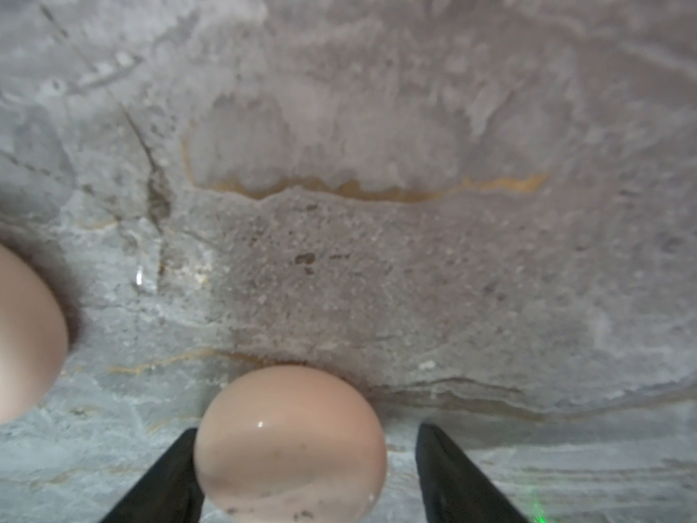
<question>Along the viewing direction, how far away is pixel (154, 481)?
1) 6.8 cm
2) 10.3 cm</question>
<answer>1</answer>
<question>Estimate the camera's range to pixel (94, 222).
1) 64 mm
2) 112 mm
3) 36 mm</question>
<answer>1</answer>
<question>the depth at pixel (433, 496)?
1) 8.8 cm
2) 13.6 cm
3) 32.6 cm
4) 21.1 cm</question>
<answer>1</answer>
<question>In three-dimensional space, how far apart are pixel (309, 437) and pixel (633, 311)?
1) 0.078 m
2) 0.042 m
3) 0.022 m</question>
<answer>1</answer>
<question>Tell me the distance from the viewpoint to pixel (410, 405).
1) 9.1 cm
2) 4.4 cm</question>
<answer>1</answer>
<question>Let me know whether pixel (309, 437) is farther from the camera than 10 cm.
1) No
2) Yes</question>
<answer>1</answer>
